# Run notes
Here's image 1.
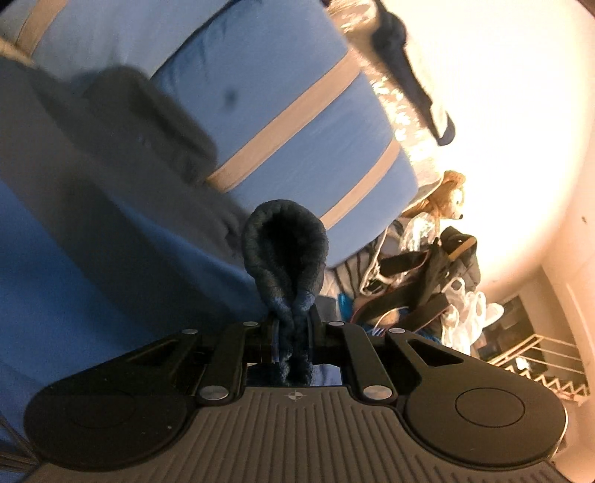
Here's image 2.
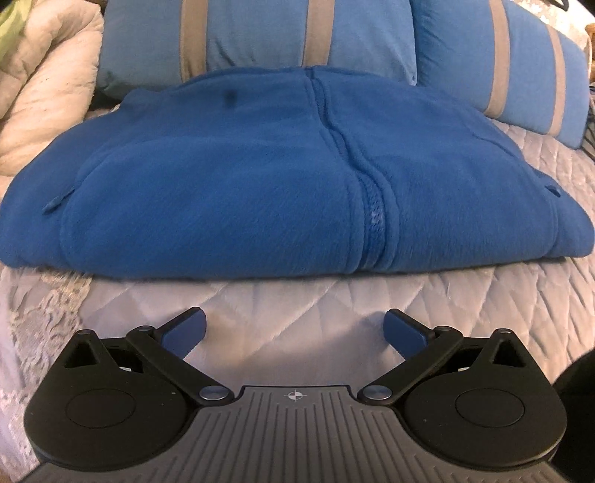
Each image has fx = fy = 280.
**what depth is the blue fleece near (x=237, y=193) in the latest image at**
12.9 cm

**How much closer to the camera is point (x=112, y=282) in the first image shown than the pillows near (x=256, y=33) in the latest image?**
13.8 cm

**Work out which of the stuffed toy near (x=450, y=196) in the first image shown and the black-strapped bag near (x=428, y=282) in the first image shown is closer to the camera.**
the black-strapped bag

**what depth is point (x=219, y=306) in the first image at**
28.8 cm

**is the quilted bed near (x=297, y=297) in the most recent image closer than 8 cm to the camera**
no

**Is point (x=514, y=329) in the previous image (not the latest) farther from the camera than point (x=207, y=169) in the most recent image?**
yes

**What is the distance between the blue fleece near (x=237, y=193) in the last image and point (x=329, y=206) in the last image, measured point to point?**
4.4 cm

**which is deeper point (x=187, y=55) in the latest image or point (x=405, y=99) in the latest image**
point (x=187, y=55) in the latest image

